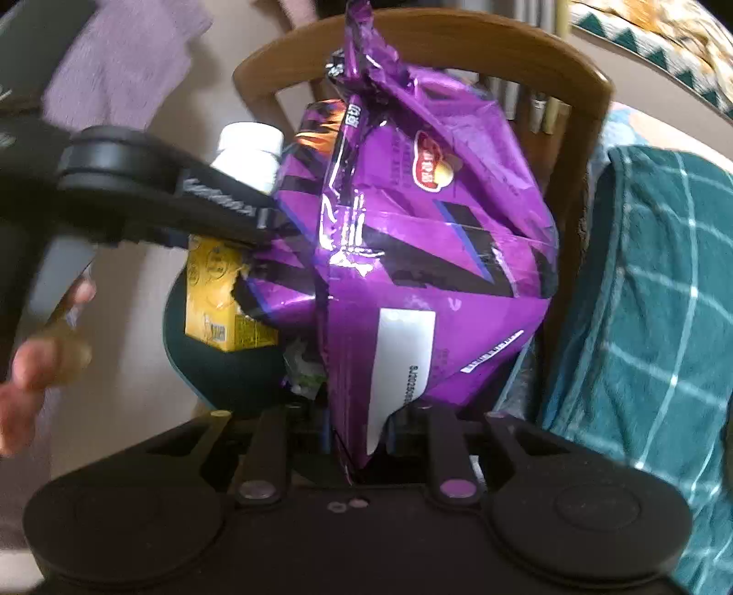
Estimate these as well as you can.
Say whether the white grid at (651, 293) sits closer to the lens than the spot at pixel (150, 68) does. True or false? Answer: true
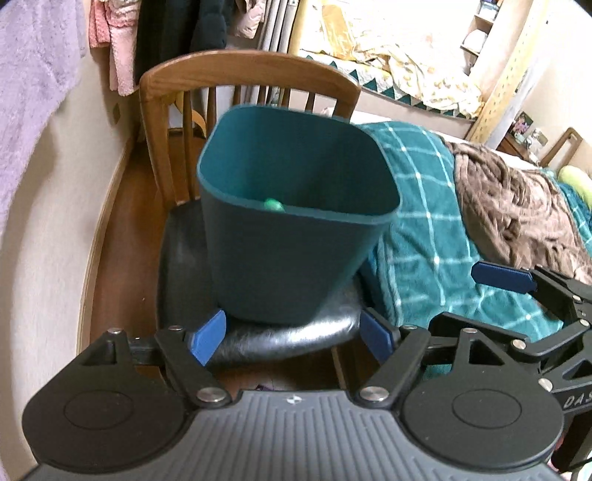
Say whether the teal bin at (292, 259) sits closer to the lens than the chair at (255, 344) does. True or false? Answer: true
